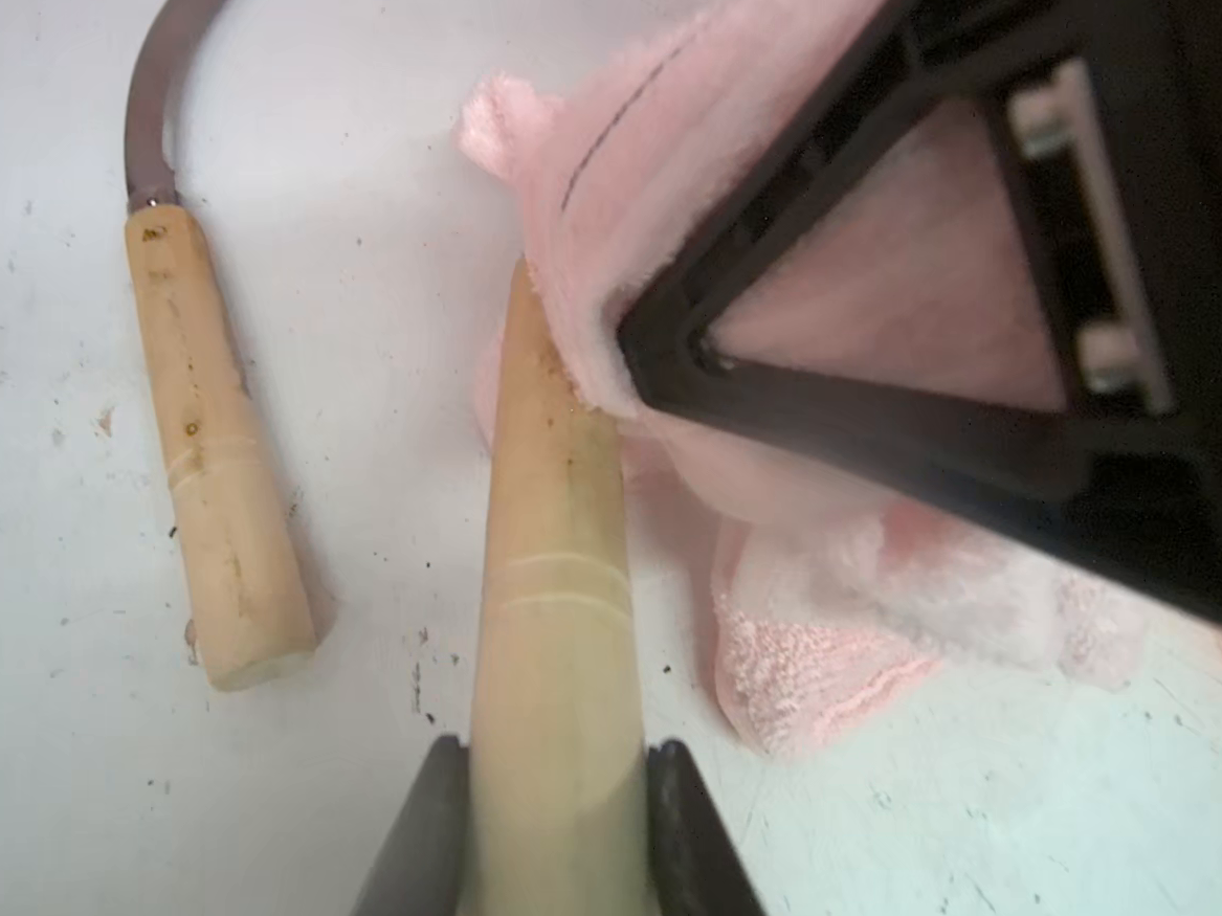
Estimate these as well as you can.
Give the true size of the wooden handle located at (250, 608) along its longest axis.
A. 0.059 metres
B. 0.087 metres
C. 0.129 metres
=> C. 0.129 metres
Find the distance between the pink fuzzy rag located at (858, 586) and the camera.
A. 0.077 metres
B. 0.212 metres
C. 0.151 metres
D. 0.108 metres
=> D. 0.108 metres
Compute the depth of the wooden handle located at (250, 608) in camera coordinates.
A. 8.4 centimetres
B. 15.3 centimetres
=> B. 15.3 centimetres
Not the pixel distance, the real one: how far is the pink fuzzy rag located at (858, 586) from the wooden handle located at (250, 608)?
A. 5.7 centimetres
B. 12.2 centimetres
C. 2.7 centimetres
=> B. 12.2 centimetres
